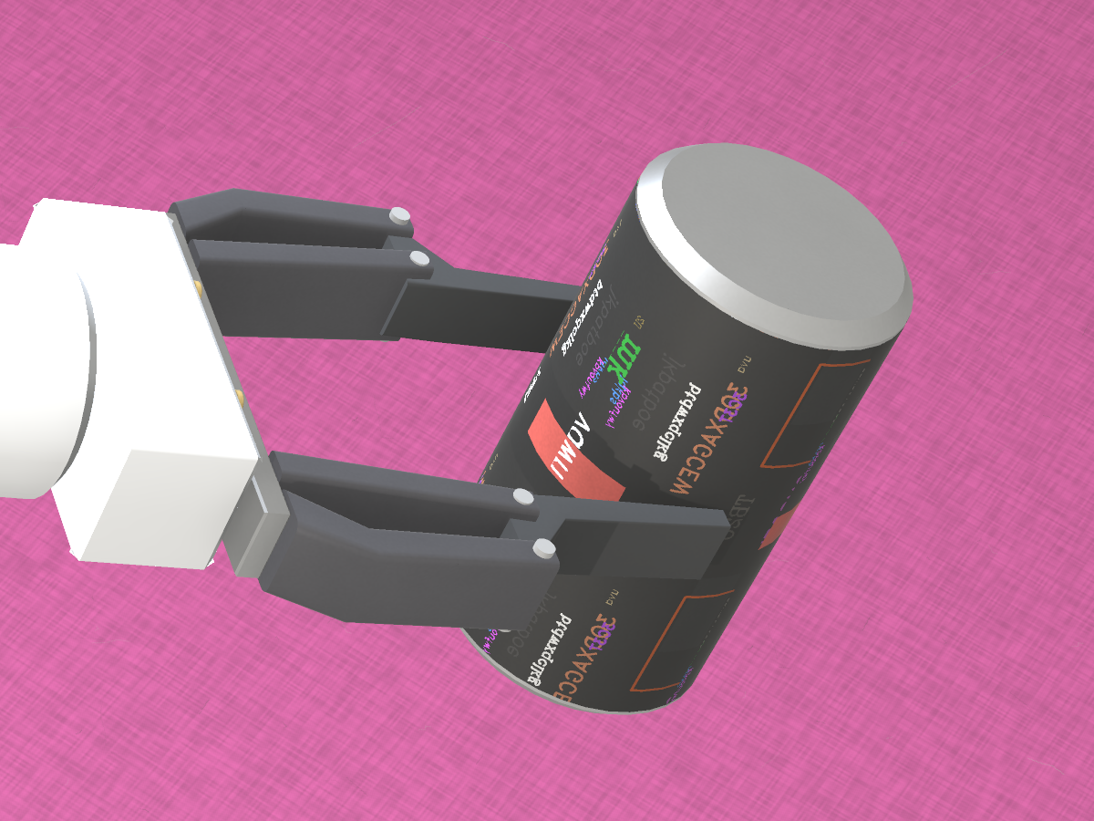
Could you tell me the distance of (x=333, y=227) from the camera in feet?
3.150

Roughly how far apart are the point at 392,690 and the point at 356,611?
1.316 metres

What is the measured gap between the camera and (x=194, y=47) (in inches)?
96.59

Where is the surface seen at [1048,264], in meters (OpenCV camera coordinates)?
(0.282, -0.082, 2.421)

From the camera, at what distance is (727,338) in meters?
0.912

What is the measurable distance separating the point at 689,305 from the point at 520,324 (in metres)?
0.074

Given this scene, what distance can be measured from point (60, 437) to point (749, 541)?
0.545ft

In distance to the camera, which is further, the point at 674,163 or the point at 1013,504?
the point at 1013,504

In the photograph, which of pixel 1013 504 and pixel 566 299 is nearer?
pixel 566 299

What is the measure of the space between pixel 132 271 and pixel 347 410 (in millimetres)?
1401

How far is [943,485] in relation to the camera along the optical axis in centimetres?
231.6

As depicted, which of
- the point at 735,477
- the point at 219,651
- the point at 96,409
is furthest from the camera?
the point at 219,651

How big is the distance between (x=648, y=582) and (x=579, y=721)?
1252 mm

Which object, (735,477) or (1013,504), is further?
(1013,504)

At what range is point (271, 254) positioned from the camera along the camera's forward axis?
0.938m

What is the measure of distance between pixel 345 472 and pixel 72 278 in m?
0.069

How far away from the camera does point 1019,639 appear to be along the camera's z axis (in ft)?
7.413

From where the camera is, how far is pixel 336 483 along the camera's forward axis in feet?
2.915

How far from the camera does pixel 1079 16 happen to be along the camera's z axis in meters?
2.542

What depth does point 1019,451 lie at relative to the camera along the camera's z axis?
91.99 inches

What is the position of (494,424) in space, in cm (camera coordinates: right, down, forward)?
(-2.8, 0.8, 231.0)

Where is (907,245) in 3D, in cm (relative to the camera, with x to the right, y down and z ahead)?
(20.2, -9.2, 241.8)

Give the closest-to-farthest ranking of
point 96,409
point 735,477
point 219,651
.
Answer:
point 96,409 → point 735,477 → point 219,651
